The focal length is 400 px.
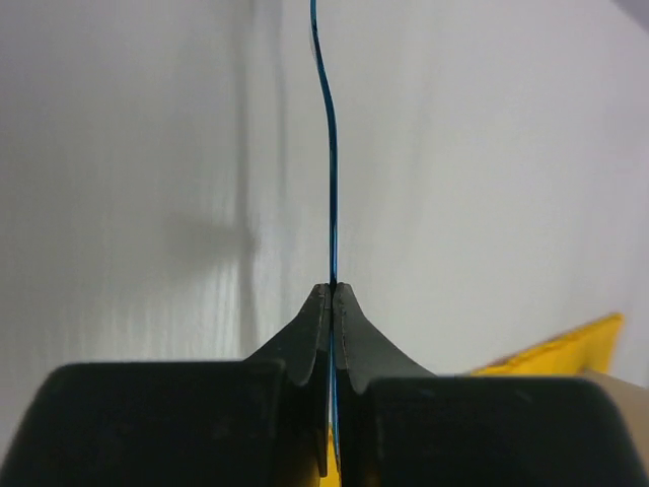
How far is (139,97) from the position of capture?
0.422 ft

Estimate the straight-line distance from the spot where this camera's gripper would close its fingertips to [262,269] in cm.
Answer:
3.8

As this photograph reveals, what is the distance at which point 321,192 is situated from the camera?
0.589 ft

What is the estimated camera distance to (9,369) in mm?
126

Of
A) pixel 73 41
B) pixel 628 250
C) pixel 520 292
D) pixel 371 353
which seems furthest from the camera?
pixel 628 250

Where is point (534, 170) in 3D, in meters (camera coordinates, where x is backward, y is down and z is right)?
(-0.282, -0.052, 0.147)

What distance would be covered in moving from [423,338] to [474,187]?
0.100m

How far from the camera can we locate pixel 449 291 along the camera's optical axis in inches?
10.08

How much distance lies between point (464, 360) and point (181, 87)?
257mm

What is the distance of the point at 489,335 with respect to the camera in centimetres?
30.1

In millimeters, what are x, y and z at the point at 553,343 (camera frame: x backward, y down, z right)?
(-375, 95, 213)

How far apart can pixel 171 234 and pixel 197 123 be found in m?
0.042

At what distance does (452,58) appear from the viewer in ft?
0.679

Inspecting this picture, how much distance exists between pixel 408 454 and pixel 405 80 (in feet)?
0.626

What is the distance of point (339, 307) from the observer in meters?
0.117

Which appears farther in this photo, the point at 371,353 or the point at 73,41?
the point at 73,41

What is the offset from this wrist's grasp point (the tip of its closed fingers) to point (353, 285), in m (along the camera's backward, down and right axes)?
(-0.055, 0.002, 0.011)

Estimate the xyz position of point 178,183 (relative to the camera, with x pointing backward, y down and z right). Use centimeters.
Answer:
(-14.3, -2.2, -5.4)

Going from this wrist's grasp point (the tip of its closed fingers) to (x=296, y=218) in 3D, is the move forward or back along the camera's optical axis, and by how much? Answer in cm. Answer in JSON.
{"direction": "forward", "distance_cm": 2.6}

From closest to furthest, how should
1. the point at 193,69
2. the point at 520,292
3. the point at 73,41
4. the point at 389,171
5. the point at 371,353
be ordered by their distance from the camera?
the point at 371,353 → the point at 73,41 → the point at 193,69 → the point at 389,171 → the point at 520,292

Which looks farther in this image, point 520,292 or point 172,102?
point 520,292

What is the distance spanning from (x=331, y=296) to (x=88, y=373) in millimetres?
99

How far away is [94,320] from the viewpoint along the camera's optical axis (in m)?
0.137

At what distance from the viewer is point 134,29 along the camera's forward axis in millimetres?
123

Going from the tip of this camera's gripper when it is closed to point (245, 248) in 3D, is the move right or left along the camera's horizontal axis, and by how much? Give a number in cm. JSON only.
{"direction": "left", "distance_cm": 3.6}

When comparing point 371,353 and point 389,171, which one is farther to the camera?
point 389,171

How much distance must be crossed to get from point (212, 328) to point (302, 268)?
48 millimetres
